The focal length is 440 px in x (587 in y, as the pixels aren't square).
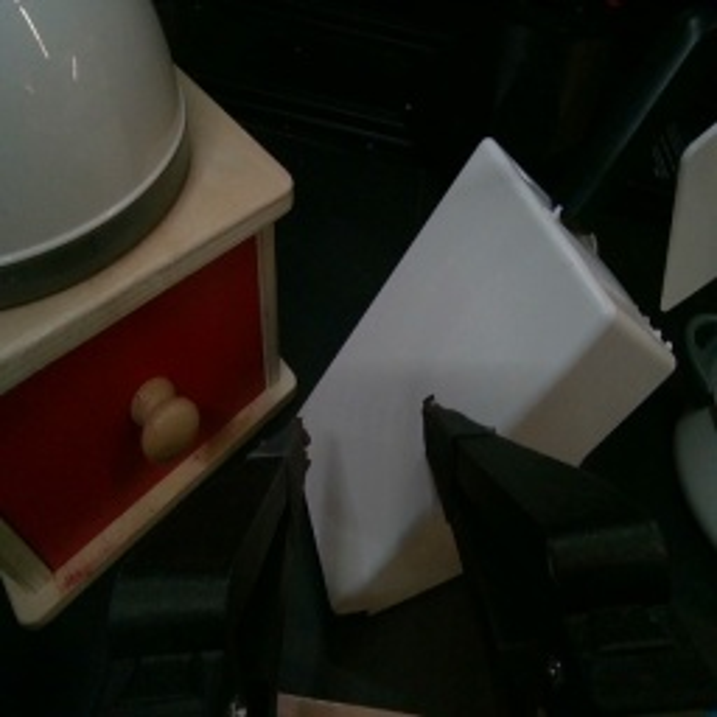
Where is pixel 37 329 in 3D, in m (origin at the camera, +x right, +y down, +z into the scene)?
(-0.099, -0.008, 0.134)

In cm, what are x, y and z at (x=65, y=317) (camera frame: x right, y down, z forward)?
(-9.3, -1.0, 13.8)

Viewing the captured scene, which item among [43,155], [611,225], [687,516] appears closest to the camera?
[43,155]

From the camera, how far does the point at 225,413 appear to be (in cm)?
23.3

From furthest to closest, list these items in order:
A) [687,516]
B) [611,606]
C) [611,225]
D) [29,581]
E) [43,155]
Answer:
[611,225] > [687,516] > [29,581] > [43,155] > [611,606]

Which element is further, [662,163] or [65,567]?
[662,163]

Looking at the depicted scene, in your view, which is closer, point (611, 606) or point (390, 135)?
point (611, 606)

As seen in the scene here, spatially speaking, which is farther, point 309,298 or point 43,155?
point 309,298

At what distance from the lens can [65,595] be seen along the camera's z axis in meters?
0.19

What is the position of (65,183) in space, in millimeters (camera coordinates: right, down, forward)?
(-89, -41, 131)

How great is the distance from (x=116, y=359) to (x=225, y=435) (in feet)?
0.26

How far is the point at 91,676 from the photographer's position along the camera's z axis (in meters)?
0.18

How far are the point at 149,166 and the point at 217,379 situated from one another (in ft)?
0.28

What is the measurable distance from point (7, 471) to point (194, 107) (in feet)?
0.45

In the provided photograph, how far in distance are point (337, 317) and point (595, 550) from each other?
0.760ft

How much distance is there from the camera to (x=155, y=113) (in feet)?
0.51

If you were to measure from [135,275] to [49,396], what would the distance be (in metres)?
0.04

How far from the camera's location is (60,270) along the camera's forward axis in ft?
0.45

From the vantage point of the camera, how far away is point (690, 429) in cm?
24.3

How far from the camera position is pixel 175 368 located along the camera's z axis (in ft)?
0.63

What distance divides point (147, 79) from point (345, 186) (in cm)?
22.5

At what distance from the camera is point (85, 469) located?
18.0 cm

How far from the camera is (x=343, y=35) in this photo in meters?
0.50
